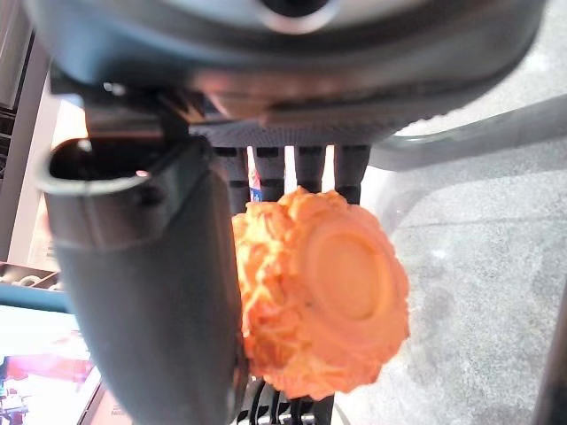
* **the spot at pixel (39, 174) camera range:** 4.0 centimeters.
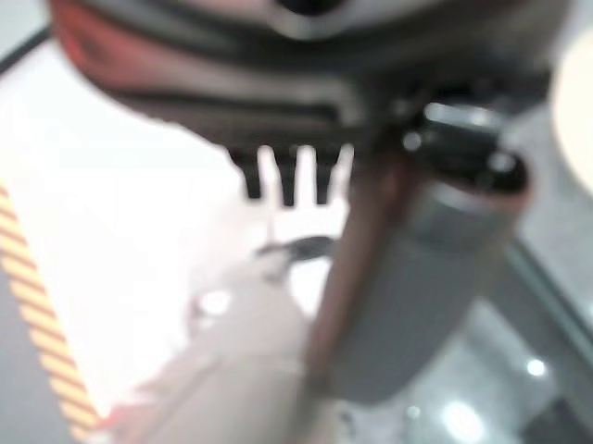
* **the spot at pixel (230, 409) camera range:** 8.5 centimeters.
